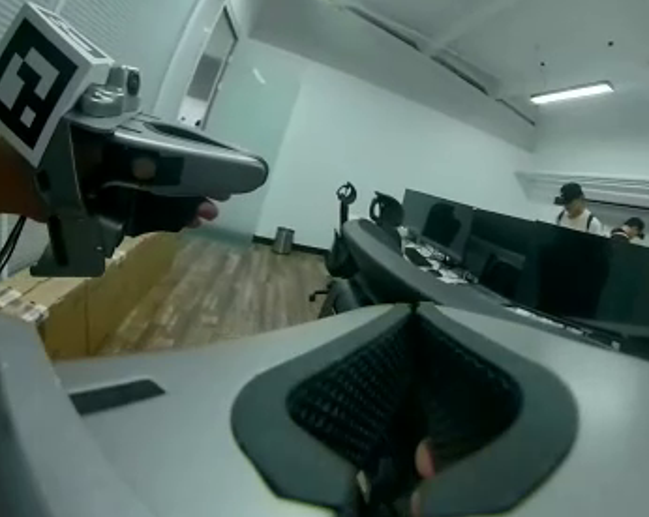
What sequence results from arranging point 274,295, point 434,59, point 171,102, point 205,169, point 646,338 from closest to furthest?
point 205,169 < point 646,338 < point 171,102 < point 274,295 < point 434,59

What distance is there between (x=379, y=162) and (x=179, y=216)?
13.153 ft

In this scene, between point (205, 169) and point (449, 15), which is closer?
point (205, 169)

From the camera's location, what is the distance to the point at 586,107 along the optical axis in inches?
110.29

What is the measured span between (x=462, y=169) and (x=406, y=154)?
1.091 m

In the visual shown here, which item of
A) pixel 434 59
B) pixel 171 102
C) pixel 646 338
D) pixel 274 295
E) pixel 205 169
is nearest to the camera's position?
pixel 205 169

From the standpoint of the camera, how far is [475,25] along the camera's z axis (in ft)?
7.370

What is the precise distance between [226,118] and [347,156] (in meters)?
1.667

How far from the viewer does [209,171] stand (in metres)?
0.171

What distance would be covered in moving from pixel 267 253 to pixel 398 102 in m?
2.835

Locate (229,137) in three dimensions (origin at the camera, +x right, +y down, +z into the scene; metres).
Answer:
(-1.235, -1.402, 3.394)

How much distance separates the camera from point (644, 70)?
1406mm

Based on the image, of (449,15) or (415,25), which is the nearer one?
(449,15)

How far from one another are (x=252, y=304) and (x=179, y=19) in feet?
7.317

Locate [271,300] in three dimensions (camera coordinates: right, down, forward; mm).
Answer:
(-477, 379, 2732)

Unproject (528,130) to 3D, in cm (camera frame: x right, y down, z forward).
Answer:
(390.7, -236.0, 414.5)

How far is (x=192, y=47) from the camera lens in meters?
1.923

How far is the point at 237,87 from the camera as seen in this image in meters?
3.210

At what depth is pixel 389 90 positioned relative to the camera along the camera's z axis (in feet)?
11.744

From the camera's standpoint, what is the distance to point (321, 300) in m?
2.930

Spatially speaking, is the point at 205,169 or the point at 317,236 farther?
the point at 317,236

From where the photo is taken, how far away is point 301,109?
3513 mm

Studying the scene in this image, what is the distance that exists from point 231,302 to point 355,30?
3.794 metres
